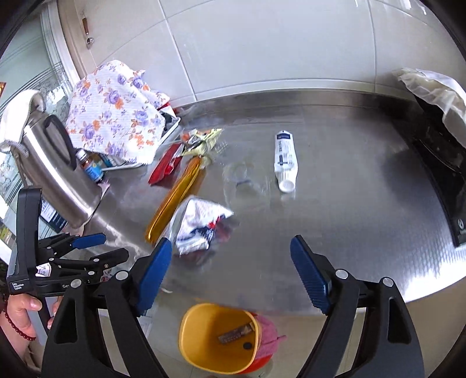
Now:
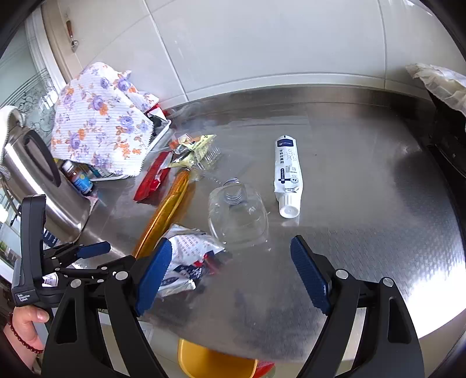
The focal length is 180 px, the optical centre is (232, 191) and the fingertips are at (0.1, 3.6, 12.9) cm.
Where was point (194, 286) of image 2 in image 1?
[207, 246]
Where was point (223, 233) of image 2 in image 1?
[231, 204]
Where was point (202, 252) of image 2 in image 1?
[216, 214]
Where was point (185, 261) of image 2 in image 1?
[201, 221]
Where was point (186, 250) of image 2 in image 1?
[202, 211]
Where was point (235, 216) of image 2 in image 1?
[241, 191]
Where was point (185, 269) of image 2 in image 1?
[199, 232]
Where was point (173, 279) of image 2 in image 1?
[189, 237]
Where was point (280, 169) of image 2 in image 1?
[279, 156]
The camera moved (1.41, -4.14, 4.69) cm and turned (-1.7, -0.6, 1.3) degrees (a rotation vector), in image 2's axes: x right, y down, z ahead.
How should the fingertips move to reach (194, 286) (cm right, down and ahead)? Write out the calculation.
Match in image 1: (207, 246)
Lens distortion: too large to triangulate
Estimated depth ~ 17.4 cm
Right of the camera ~ -4.2 cm
Down from the camera ~ 10.5 cm
Offset = (right, down, depth) - fingertips = (-4.2, 10.5, 17.4) - (0.1, 3.6, 12.9) = (-4.3, 6.9, 4.5) cm
If I closed now, would that point be between the fingertips? no
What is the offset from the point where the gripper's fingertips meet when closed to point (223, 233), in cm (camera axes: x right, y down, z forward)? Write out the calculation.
Match in image 1: (231, 204)
Lens distortion: small
With the camera's turn undone = (231, 204) rotated by (1.7, 0.6, -1.3) degrees = (233, 199)
Parallax in y = 199 - 233 = -34 px
Pixels from centre = 199 - 191 = 8 px
Depth = (focal length * move down - pixels from centre * move ahead) / parallax = (180 * (-4.14) - 8 * 4.69) / (-34) = (-745.2 - 37.52) / (-34) = -782.72 / (-34) = 23.0 cm
Right of the camera ~ -1.2 cm
Down from the camera ~ 5.6 cm
Offset = (right, down, depth) - fingertips = (-1.2, 5.6, 23.0) - (0.1, 3.6, 12.9) = (-1.3, 2.0, 10.1) cm
If I closed now, would that point be between the fingertips? no
